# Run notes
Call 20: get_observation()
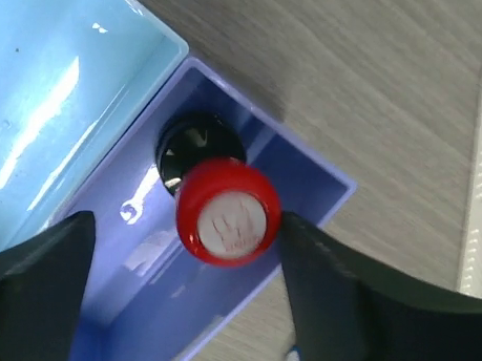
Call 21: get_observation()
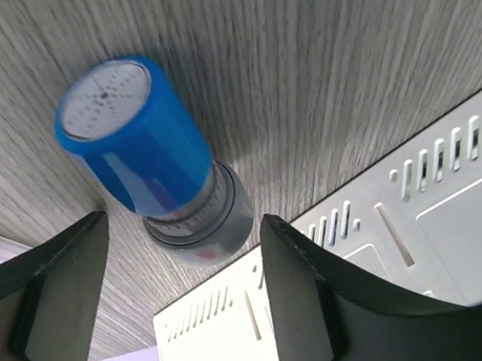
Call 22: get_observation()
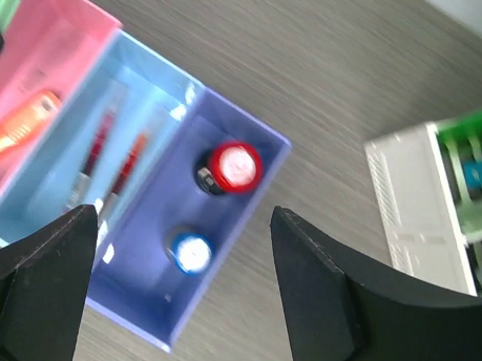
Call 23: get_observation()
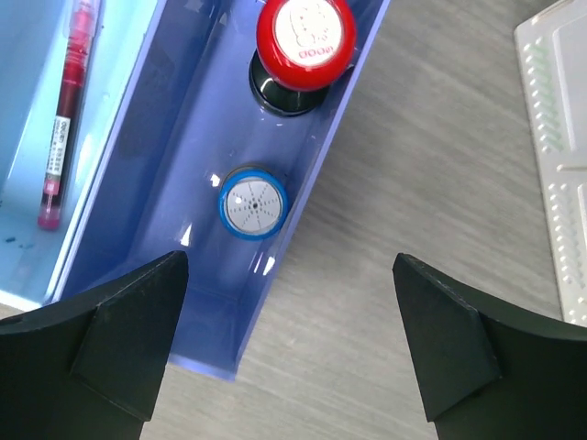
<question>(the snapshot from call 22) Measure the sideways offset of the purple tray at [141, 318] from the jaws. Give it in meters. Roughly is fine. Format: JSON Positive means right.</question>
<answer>{"right_m": -0.03}</answer>
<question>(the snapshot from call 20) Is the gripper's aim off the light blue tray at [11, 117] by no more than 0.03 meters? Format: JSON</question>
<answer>{"estimate": false}</answer>
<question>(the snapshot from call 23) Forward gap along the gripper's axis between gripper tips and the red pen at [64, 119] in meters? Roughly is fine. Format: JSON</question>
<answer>{"estimate_m": 0.08}</answer>
